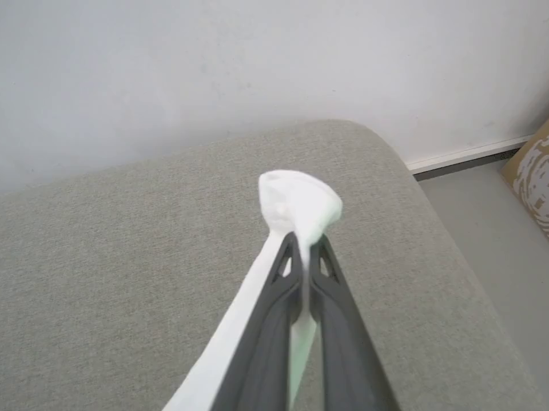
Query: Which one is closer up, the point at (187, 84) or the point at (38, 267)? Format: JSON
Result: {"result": "point at (38, 267)"}
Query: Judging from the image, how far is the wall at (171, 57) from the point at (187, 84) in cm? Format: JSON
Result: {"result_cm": 3.6}
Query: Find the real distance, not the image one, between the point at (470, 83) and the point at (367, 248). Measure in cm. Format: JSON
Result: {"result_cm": 40.6}
